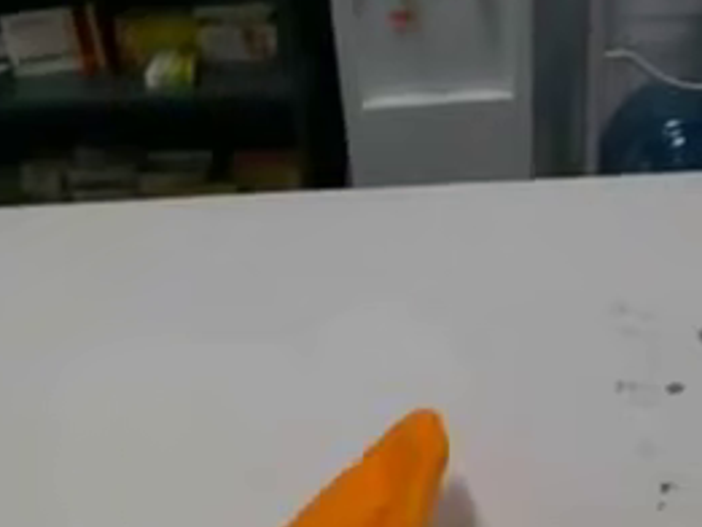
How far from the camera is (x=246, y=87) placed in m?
1.53

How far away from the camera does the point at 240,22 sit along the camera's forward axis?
162.5 cm

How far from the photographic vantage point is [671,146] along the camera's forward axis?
4.743 ft

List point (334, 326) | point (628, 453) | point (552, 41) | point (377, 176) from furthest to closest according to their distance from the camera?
point (552, 41) > point (377, 176) > point (334, 326) > point (628, 453)

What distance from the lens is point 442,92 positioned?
1399 mm

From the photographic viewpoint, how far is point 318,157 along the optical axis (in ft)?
5.18

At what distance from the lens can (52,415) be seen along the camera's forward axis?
12.18 inches

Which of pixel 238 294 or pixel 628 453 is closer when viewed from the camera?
pixel 628 453

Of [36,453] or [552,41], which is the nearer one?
[36,453]

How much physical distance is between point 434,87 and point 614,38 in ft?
1.41

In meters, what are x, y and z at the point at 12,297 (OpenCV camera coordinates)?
(-0.144, 0.015, 0.382)

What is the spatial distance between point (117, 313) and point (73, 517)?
11.0 cm

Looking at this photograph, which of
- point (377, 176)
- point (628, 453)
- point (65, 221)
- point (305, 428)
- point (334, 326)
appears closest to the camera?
point (628, 453)

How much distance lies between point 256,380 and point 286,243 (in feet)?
0.31

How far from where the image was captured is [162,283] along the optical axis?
0.38m

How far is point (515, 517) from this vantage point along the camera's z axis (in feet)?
0.80

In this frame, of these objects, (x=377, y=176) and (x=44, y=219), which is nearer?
(x=44, y=219)

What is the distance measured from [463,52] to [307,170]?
35.6 centimetres

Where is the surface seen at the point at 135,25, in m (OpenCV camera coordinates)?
(-0.391, -0.428, 1.683)

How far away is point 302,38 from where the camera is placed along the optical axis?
1.57 m

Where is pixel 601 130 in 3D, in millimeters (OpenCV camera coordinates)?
(424, -222, 1530)

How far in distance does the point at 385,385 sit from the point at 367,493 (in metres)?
0.06

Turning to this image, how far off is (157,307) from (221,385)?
63 millimetres
